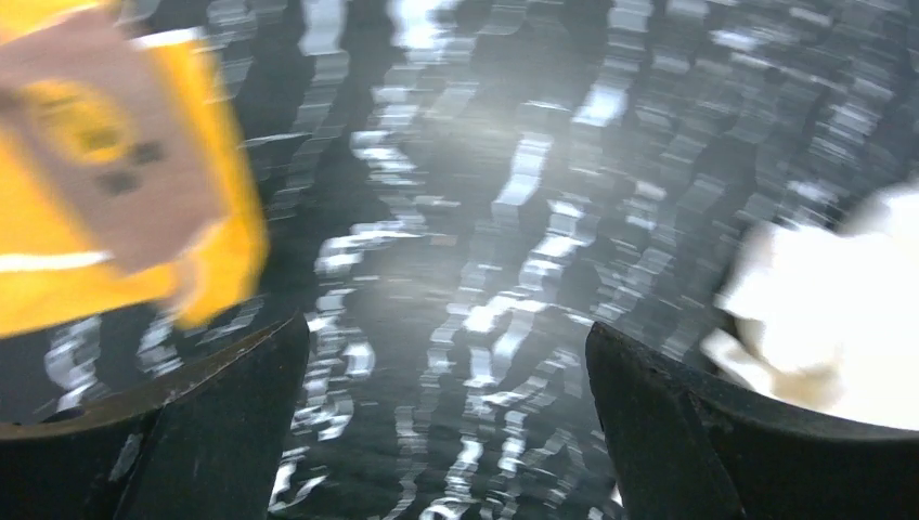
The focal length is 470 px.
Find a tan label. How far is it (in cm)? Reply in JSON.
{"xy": [87, 108], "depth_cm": 20.9}
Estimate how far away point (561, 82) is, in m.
0.290
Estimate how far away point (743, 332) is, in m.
0.356
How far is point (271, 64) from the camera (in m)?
0.261
